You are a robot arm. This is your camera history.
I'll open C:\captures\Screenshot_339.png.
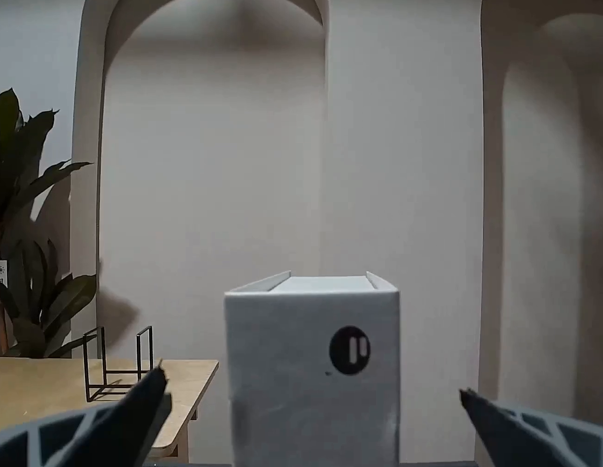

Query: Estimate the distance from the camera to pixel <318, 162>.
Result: The camera is separated from pixel <318, 162> by 1.62 m.
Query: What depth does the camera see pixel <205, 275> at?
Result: The camera is separated from pixel <205, 275> by 1.60 m.
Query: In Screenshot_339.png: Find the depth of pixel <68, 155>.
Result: The z-distance from the camera to pixel <68, 155> is 1.42 m.
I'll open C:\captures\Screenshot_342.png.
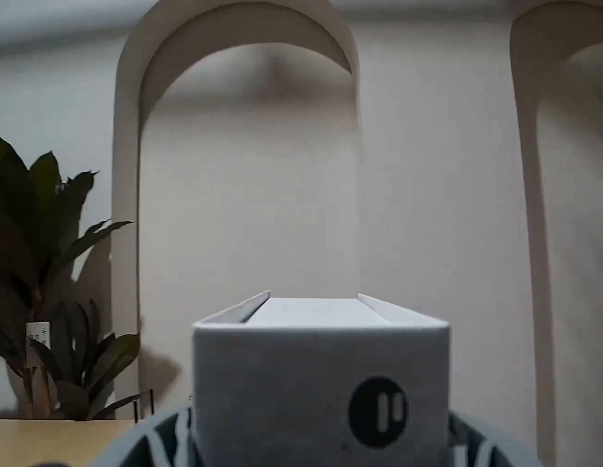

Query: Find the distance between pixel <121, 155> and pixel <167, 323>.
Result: The straight-line distance between pixel <121, 155> and pixel <167, 323> is 0.60 m.
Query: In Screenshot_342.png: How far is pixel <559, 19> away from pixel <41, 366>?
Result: Pixel <41, 366> lies at a distance from pixel <559, 19> of about 2.22 m.
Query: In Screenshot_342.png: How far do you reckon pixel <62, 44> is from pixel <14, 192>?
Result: The distance separating pixel <62, 44> and pixel <14, 192> is roughly 0.66 m.
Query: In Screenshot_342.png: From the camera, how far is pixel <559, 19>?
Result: Pixel <559, 19> appears at a camera distance of 1.68 m.
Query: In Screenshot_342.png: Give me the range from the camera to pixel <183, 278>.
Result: From the look of it, pixel <183, 278> is 1.60 m from the camera.
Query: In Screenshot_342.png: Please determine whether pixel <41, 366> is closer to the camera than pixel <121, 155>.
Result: Yes
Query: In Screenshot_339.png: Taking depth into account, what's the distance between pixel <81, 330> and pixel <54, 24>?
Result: The distance separating pixel <81, 330> and pixel <54, 24> is roughly 1.03 m.
